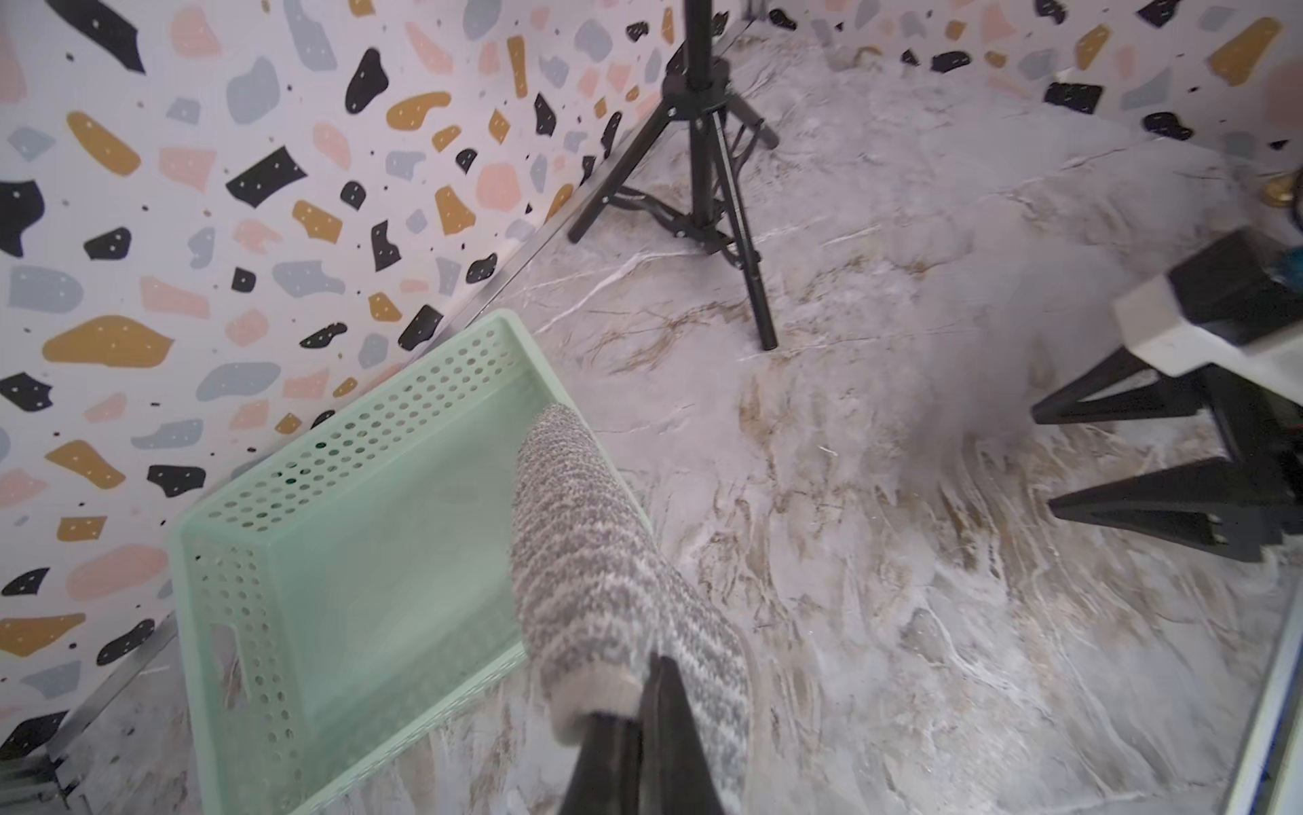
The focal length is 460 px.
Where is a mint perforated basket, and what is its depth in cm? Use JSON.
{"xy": [341, 578], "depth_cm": 41.8}
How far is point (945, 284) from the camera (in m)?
0.45
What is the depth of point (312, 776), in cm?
35.3
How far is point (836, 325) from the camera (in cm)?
45.3
